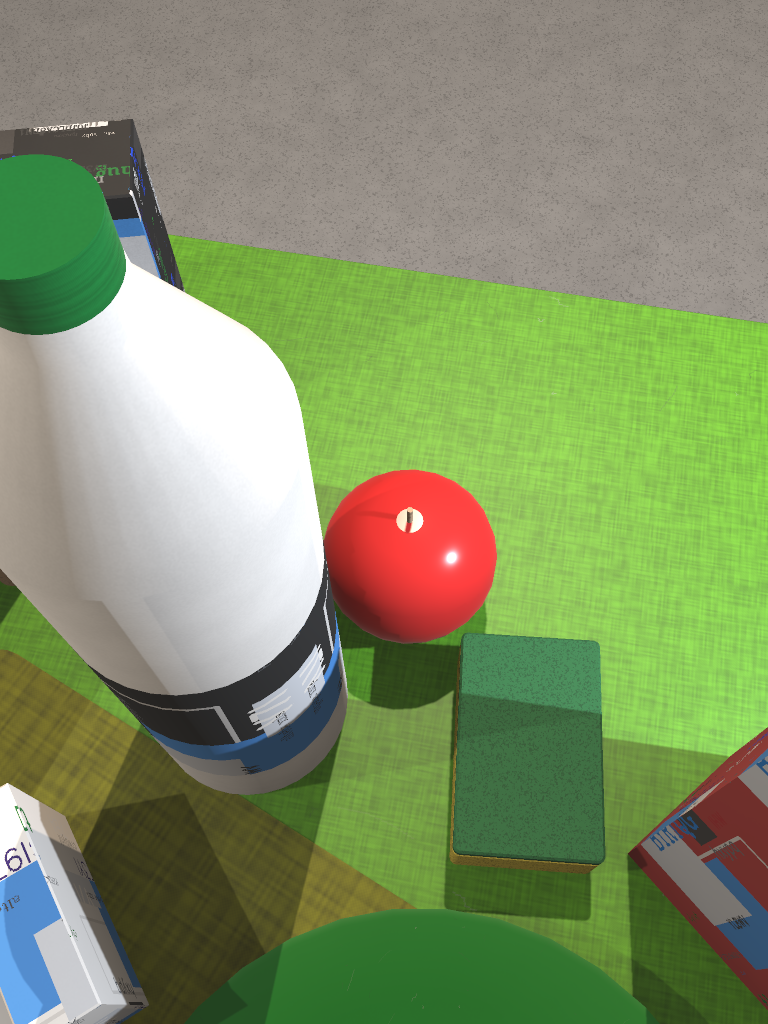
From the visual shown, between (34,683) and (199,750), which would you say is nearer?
(199,750)

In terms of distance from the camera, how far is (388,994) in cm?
39.1

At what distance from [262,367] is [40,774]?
0.28 m

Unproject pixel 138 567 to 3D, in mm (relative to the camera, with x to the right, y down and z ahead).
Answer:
(-56, 13, 226)

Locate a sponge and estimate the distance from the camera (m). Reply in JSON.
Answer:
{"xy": [528, 754], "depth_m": 0.410}

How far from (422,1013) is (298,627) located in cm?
18.8

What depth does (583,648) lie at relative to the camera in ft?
1.41

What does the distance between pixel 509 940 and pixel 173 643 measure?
214mm

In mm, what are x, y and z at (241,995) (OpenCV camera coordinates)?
(-55, 187, 384)

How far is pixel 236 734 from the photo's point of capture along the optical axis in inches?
13.69

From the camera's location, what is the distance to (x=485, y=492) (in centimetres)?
50.5

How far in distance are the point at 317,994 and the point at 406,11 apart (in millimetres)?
2016

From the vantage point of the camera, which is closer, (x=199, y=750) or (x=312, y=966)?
(x=199, y=750)

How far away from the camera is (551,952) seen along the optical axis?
388mm

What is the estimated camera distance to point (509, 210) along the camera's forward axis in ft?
5.79

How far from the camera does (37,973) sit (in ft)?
1.12

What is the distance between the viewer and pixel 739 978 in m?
0.40
